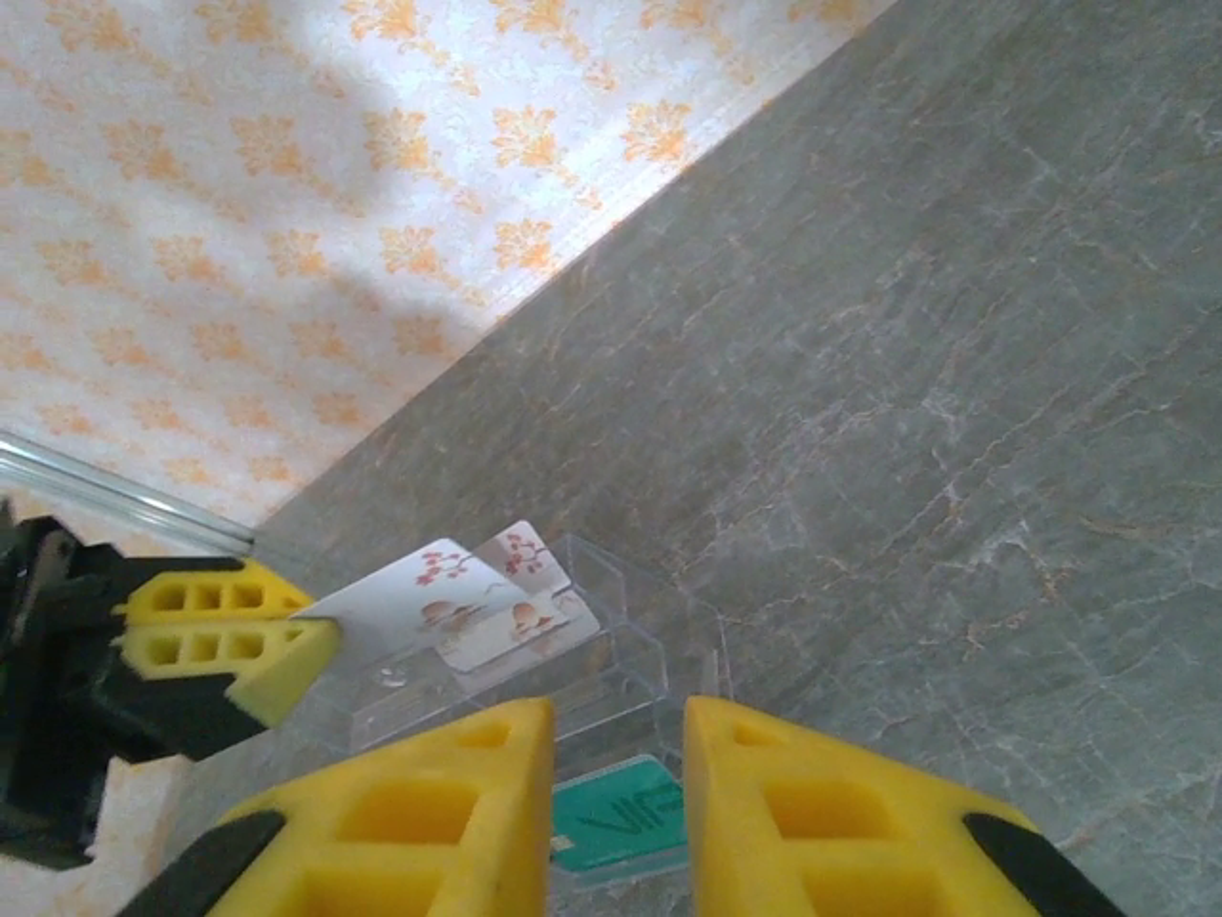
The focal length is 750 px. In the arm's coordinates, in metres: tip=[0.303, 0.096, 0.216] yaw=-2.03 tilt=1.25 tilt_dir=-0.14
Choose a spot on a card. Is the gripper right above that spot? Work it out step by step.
Card: pixel (440, 591)
Going straight down, the gripper lands at: (1121, 901)
Offset right in the picture ≈ -0.147 m
Offset up in the picture ≈ 0.097 m
Picture right, in the arm's axes = (cos(yaw), sin(yaw)) = (cos(-2.03), sin(-2.03)) = (-0.443, -0.896)
Picture up, in the arm's axes = (-sin(yaw), cos(yaw)) = (0.896, -0.443)
Move = offset right × picture right + offset up × picture up = -0.147 × (-0.443, -0.896) + 0.097 × (0.896, -0.443) = (0.152, 0.089) m
New position = tip + move = (0.303, 0.096) + (0.152, 0.089) = (0.455, 0.185) m
Distance to move = √(0.152² + 0.089²) = 0.176 m
Lined up (within 0.02 m)? 0.176 ≥ 0.02, so no
